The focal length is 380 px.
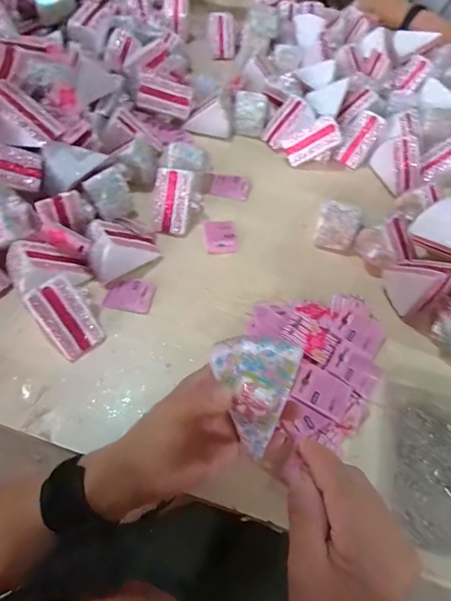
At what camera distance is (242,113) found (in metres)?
0.64

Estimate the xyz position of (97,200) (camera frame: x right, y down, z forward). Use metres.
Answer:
(-0.164, -0.129, 0.491)

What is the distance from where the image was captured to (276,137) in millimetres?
644

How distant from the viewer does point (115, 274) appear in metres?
0.47

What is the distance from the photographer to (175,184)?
20.15 inches

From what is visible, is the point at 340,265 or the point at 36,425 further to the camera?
the point at 340,265

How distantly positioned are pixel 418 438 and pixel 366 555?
27.6 centimetres

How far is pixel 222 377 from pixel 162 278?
0.25 m

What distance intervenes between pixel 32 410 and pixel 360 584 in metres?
0.33

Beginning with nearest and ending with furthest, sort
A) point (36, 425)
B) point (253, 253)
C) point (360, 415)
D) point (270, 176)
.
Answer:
point (36, 425), point (360, 415), point (253, 253), point (270, 176)

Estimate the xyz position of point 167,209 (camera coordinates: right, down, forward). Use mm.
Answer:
(-79, -123, 521)

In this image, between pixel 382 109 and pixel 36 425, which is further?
pixel 382 109

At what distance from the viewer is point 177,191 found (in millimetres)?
514

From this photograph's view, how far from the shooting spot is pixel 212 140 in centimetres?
64.6

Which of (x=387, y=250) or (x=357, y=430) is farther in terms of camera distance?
(x=387, y=250)

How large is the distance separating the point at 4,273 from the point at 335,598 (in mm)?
454

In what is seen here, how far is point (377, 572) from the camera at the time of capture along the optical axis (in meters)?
0.17

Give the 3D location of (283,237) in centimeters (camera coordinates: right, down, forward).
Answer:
(8.4, -9.2, 56.1)

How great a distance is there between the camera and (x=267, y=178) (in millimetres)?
614

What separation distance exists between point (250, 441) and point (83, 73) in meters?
0.57

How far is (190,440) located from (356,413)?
0.682ft

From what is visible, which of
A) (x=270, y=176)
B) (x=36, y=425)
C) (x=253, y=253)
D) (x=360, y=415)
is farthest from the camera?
(x=270, y=176)

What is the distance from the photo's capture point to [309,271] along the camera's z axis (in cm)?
53.6
